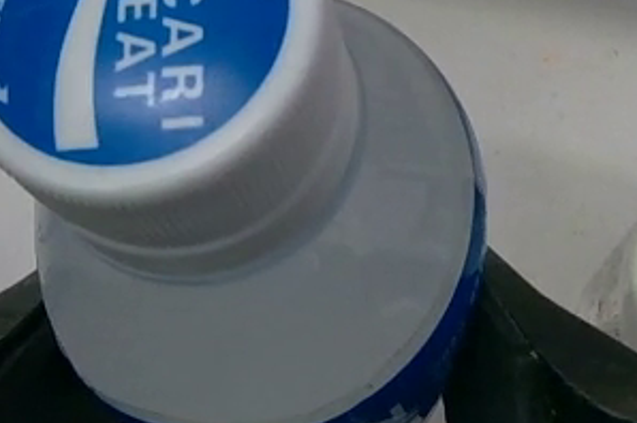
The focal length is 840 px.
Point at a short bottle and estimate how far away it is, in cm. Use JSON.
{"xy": [244, 159], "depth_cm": 6.8}
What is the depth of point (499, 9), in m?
0.291
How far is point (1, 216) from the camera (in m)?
0.283
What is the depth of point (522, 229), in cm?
26.1
